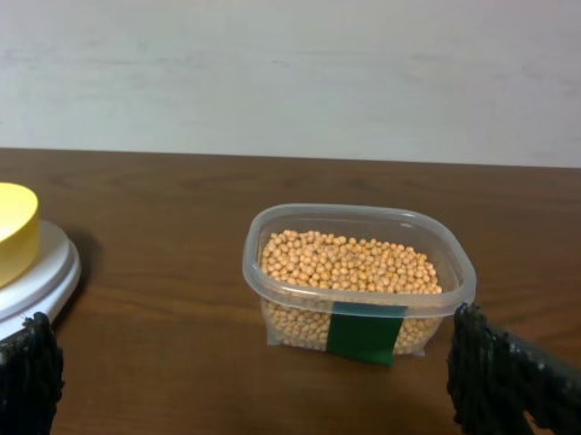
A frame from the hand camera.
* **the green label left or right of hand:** right
